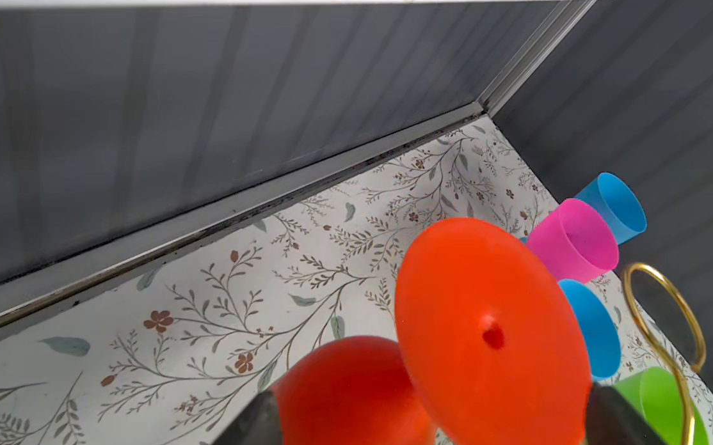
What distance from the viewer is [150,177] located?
0.389 metres

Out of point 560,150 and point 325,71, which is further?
point 560,150

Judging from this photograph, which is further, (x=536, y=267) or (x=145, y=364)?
(x=145, y=364)

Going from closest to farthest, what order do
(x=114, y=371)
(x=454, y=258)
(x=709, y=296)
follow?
(x=454, y=258)
(x=114, y=371)
(x=709, y=296)

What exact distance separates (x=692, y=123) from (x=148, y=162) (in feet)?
2.382

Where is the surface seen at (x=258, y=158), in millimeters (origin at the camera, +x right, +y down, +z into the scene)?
(-99, -65, 477)

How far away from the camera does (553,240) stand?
433mm

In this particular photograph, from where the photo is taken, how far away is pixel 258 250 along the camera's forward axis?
46.2 cm

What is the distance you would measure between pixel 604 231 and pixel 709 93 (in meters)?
0.329

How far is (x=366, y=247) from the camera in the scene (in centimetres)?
51.7

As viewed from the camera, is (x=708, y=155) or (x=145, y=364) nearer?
(x=145, y=364)

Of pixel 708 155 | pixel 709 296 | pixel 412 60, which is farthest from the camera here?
pixel 709 296

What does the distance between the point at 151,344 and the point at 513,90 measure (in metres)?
0.686

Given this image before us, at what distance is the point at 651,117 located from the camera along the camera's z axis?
2.052 ft

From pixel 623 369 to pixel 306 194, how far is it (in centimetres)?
50.9

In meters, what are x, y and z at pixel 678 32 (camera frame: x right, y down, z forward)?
(0.490, -0.270, 0.554)

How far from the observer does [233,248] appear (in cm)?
45.3

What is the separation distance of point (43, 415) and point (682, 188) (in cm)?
81.3

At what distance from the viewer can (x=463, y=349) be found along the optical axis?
126 millimetres

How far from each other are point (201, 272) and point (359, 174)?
218mm

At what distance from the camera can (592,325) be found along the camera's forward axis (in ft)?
1.297

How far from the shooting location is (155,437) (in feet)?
1.198

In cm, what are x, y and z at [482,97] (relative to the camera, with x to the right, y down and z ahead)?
(25.3, -23.3, 81.0)
